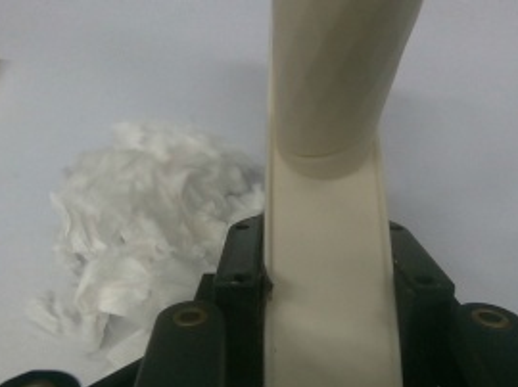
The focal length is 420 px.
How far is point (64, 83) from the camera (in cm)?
22.8
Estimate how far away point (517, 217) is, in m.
0.182
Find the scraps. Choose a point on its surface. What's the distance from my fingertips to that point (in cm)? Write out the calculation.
Where the fingertips would meet: at (306, 254), depth ≈ 11.2 cm
Scraps: at (146, 219), depth ≈ 14.6 cm
Ahead = object depth − fingertip depth = 14.6 − 11.2 = 3.4 cm
Right of the fingertips ≈ -5.3 cm
Down from the fingertips ≈ -1.0 cm
Distance = √(ahead² + right² + down²) = √(3.4² + (-5.3)² + (-1.0)²) = 6.4 cm
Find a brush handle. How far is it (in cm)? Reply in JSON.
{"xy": [332, 238], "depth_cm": 9.0}
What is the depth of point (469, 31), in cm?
22.9
